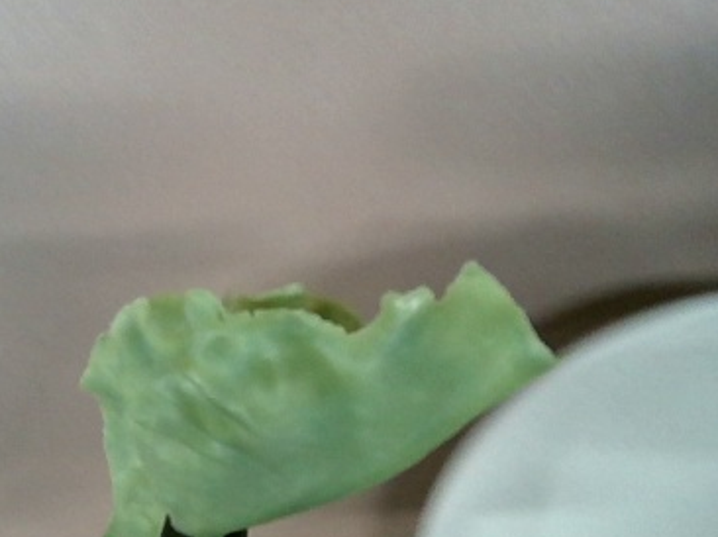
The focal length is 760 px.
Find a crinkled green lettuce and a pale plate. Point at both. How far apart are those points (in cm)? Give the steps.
Crinkled green lettuce: pixel (287, 408), depth: about 13.5 cm
Pale plate: pixel (658, 528), depth: about 24.4 cm
Difference in the image plane: about 13.7 cm
Depth difference = 24.4 - 13.5 = 10.9 cm
Distance = sqrt(difference in the image plane^2 + depth difference^2) = sqrt(13.7^2 + 10.9^2) = 17.5 cm
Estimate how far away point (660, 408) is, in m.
0.231
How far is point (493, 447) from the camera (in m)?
0.236
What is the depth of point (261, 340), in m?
0.134
